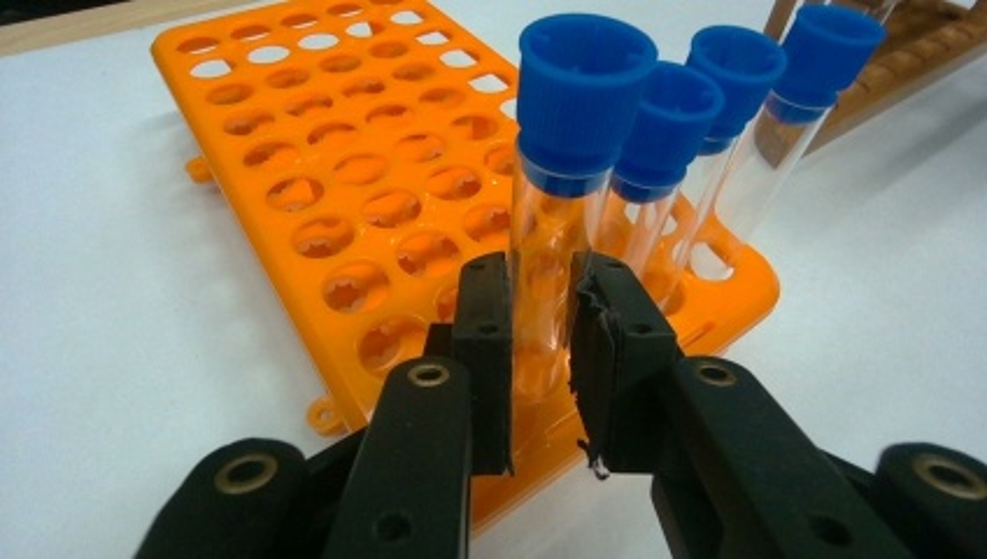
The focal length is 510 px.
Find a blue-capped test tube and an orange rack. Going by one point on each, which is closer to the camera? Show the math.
Blue-capped test tube: pixel (680, 110), depth ≈ 7.3 cm
Orange rack: pixel (343, 98), depth ≈ 19.4 cm
Depths: 7.3 < 19.4
Answer: blue-capped test tube
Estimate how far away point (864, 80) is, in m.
0.278
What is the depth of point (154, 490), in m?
0.149
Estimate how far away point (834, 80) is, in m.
0.097
